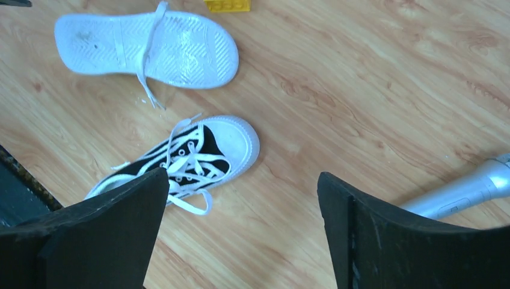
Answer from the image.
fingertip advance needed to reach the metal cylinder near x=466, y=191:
0.064 meters.
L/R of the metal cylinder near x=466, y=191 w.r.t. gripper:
Right.
